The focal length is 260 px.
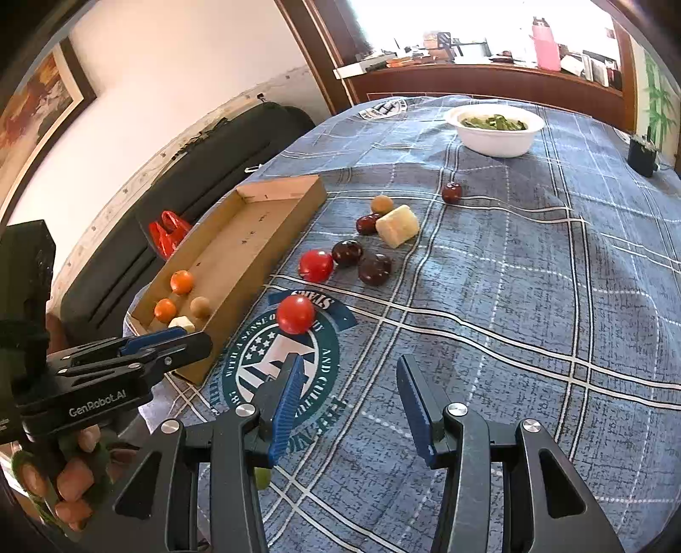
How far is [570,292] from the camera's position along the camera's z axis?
5.96 inches

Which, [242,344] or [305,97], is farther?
[305,97]

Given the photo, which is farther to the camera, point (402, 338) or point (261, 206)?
point (261, 206)

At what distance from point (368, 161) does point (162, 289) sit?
1.265ft

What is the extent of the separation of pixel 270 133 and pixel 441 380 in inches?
55.01

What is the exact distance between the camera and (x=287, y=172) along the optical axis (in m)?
0.473

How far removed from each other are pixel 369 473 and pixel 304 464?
0.048 metres

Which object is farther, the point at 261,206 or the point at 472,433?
the point at 261,206

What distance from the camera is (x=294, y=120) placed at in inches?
46.42

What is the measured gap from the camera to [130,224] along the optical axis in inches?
37.14

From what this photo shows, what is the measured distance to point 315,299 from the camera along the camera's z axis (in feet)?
0.793

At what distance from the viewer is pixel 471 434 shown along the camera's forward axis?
0.063 metres

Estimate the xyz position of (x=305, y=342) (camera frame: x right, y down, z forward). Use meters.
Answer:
(-0.035, 0.042, 0.216)

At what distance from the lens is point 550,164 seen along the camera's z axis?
248 mm

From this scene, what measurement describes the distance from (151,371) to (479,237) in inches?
10.59

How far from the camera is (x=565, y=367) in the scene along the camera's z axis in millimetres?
125

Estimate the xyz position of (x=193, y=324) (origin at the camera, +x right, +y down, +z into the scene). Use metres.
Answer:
(-0.173, 0.035, 0.258)

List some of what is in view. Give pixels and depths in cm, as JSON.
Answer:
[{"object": "shallow cardboard tray", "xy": [306, 200], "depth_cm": 31.4}, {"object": "dark sofa", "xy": [204, 161], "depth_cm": 104.0}]
